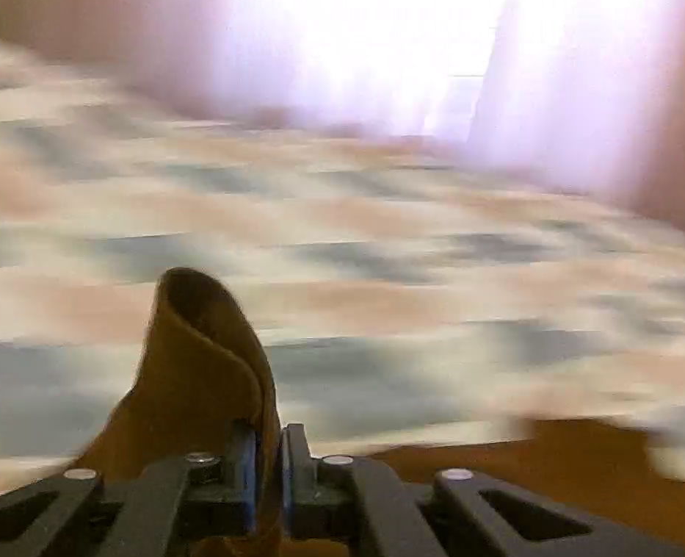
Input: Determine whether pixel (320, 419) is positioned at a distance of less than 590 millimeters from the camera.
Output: yes
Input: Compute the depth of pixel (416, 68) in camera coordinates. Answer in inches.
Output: 63.1 inches from the camera.
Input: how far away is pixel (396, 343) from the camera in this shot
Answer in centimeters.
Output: Somewhere near 53.3 centimeters.
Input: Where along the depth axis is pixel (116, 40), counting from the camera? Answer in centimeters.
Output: Close to 156.2 centimeters.
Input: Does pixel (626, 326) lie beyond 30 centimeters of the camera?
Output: yes
